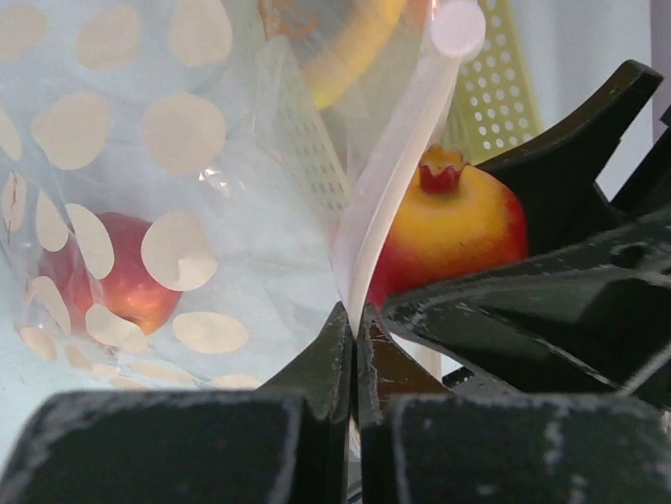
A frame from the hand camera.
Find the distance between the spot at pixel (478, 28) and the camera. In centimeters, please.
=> 12.6cm
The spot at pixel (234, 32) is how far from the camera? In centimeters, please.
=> 33.5cm
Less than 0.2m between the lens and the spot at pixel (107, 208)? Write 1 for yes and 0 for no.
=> 0
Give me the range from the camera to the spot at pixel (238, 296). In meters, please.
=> 0.345m
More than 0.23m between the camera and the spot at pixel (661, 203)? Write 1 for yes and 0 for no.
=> 0
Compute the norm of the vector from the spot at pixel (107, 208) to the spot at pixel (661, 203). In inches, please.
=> 12.0in
